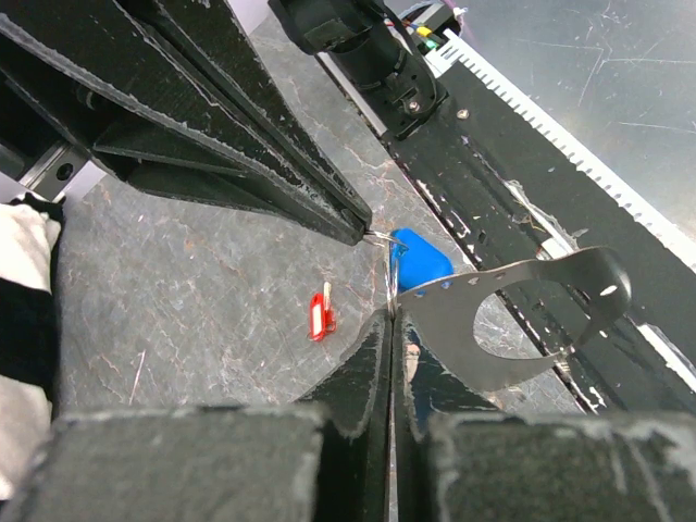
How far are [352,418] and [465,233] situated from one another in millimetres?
350

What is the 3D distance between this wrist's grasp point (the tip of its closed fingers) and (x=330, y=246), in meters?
0.338

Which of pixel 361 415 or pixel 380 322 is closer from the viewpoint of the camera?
pixel 361 415

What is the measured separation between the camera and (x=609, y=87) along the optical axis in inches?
14.75

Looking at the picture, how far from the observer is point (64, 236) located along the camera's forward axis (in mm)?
780

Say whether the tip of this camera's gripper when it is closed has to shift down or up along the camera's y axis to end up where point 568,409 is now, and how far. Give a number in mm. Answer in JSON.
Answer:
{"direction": "down", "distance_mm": 86}

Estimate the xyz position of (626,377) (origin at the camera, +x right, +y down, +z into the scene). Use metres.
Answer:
(0.190, 0.080, 0.300)

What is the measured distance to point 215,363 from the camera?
1.679 feet

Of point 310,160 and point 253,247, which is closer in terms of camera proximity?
point 310,160

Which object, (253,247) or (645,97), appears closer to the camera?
(645,97)

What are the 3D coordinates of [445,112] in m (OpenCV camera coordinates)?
(0.098, -0.148, 0.460)

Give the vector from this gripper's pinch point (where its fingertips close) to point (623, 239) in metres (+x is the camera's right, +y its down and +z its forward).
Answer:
(0.190, -0.035, 0.180)

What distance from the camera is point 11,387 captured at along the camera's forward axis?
1.873 ft

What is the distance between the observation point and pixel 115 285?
660 millimetres

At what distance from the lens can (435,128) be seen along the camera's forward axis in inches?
18.10

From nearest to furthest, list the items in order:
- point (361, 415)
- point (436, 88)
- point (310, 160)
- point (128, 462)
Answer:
point (128, 462)
point (361, 415)
point (310, 160)
point (436, 88)

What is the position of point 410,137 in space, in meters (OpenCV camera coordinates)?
(0.065, -0.125, 0.474)

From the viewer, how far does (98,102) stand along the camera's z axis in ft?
0.441

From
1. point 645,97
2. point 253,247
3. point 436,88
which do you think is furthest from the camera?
point 253,247

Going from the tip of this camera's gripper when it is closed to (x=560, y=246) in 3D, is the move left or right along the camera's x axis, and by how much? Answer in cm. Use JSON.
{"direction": "right", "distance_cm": 15.2}

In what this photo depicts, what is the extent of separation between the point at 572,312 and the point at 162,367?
442mm

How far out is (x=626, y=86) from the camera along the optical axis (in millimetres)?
367

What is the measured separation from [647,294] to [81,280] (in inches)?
27.99

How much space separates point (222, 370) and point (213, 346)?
0.105 ft

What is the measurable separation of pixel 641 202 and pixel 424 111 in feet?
0.724

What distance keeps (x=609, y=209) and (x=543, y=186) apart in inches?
2.25

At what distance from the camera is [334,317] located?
17.69 inches
